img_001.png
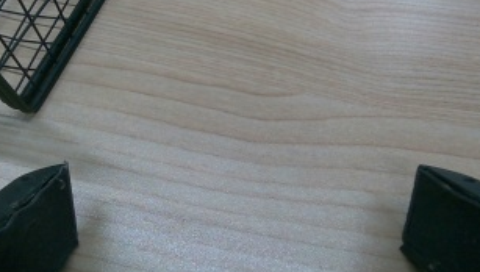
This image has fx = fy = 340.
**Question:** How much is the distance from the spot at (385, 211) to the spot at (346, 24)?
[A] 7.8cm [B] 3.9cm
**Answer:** [A] 7.8cm

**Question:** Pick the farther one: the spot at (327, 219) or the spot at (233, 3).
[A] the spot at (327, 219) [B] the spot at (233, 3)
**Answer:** [B] the spot at (233, 3)

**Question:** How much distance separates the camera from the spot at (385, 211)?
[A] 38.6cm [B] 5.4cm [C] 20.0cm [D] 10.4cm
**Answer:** [D] 10.4cm

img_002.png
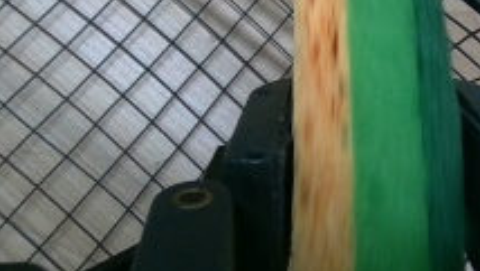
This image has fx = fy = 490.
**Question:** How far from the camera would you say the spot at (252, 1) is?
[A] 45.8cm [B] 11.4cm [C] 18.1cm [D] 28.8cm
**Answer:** [C] 18.1cm

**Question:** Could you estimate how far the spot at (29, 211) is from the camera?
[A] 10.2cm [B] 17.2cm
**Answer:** [B] 17.2cm

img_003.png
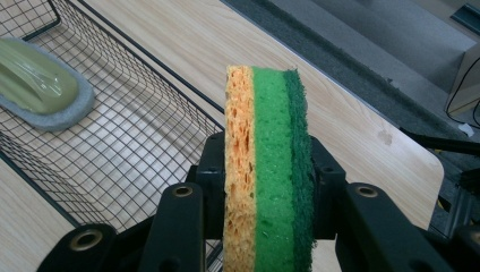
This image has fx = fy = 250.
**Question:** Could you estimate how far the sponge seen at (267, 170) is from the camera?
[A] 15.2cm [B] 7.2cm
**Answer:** [B] 7.2cm

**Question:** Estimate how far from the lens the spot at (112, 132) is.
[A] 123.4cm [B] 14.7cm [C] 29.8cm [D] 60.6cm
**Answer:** [C] 29.8cm

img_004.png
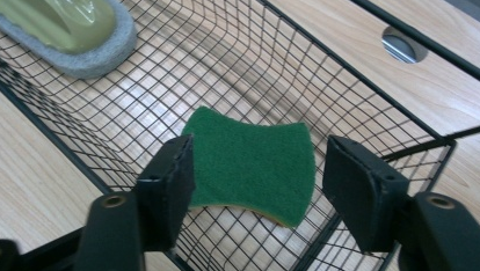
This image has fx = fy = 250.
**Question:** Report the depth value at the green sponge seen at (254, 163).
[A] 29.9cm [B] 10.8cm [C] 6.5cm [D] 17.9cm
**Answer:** [D] 17.9cm

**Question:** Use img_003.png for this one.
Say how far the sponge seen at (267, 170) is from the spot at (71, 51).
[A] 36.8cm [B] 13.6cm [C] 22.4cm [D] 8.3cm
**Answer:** [A] 36.8cm

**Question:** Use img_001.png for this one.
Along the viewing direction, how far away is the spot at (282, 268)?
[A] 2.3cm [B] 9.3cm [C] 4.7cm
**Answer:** [B] 9.3cm

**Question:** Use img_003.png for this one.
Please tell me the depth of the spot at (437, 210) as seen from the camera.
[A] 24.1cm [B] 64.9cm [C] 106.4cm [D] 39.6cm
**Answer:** [C] 106.4cm

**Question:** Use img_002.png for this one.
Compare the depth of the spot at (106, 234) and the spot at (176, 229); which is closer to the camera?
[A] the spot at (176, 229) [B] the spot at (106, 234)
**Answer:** [A] the spot at (176, 229)

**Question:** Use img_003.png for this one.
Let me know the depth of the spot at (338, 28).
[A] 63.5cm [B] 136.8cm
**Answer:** [B] 136.8cm

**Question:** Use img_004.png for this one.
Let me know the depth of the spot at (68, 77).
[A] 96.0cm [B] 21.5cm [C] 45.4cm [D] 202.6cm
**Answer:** [B] 21.5cm

